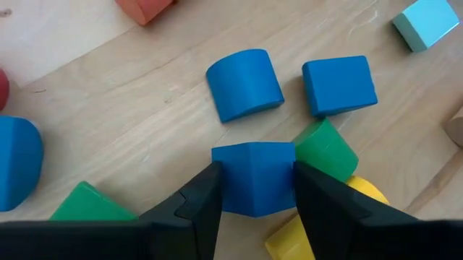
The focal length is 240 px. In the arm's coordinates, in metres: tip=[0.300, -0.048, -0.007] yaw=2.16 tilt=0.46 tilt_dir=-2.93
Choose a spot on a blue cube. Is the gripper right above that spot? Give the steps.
Blue cube: pixel (252, 177)
Going straight down, the gripper lands at: (255, 173)
Offset right in the picture ≈ -0.006 m
Offset up in the picture ≈ 0.000 m
Picture right, in the arm's axes = (cos(yaw), sin(yaw)) = (cos(2.16), sin(2.16)) = (-0.556, 0.831)
Picture up, in the arm's axes = (-sin(yaw), cos(yaw)) = (-0.831, -0.556)
Move = offset right * picture right + offset up * picture up = -0.006 * (-0.556, 0.831) + 0.000 * (-0.831, -0.556) = (0.003, -0.005) m
Goal = tip + move = (0.300, -0.048) + (0.003, -0.005) = (0.303, -0.053) m
Length of the move = sqrt(0.003^2 + (-0.005)^2) = 0.006 m
Lined up (within 0.02 m)? 0.006 < 0.02, so yes
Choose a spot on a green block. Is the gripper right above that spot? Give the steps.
Green block: pixel (327, 150)
Going straight down, the gripper lands at: (255, 173)
Offset right in the picture ≈ 0.037 m
Offset up in the picture ≈ 0.010 m
Picture right, in the arm's axes = (cos(yaw), sin(yaw)) = (cos(2.16), sin(2.16)) = (-0.556, 0.831)
Picture up, in the arm's axes = (-sin(yaw), cos(yaw)) = (-0.831, -0.556)
Move = offset right * picture right + offset up * picture up = 0.037 * (-0.556, 0.831) + 0.010 * (-0.831, -0.556) = (-0.029, 0.025) m
Goal = tip + move = (0.300, -0.048) + (-0.029, 0.025) = (0.271, -0.023) m
Length of the move = sqrt((-0.029)^2 + 0.025^2) = 0.038 m
Lined up (within 0.02 m)? 0.038 >= 0.02, so no
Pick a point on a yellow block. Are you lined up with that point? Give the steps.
Yellow block: pixel (290, 242)
Going straight down, the gripper lands at: (255, 173)
Offset right in the picture ≈ 0.017 m
Offset up in the picture ≈ -0.033 m
Picture right, in the arm's axes = (cos(yaw), sin(yaw)) = (cos(2.16), sin(2.16)) = (-0.556, 0.831)
Picture up, in the arm's axes = (-sin(yaw), cos(yaw)) = (-0.831, -0.556)
Move = offset right * picture right + offset up * picture up = 0.017 * (-0.556, 0.831) + (-0.033) * (-0.831, -0.556) = (0.018, 0.032) m
Goal = tip + move = (0.300, -0.048) + (0.018, 0.032) = (0.318, -0.016) m
Length of the move = sqrt(0.018^2 + 0.032^2) = 0.037 m
Lined up (within 0.02 m)? 0.037 >= 0.02, so no
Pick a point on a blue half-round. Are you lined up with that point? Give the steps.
Blue half-round: pixel (244, 82)
Going straight down, the gripper lands at: (255, 173)
Offset right in the picture ≈ -0.005 m
Offset up in the picture ≈ 0.042 m
Picture right, in the arm's axes = (cos(yaw), sin(yaw)) = (cos(2.16), sin(2.16)) = (-0.556, 0.831)
Picture up, in the arm's axes = (-sin(yaw), cos(yaw)) = (-0.831, -0.556)
Move = offset right * picture right + offset up * picture up = -0.005 * (-0.556, 0.831) + 0.042 * (-0.831, -0.556) = (-0.032, -0.028) m
Goal = tip + move = (0.300, -0.048) + (-0.032, -0.028) = (0.268, -0.076) m
Length of the move = sqrt((-0.032)^2 + (-0.028)^2) = 0.043 m
Lined up (within 0.02 m)? 0.043 >= 0.02, so no
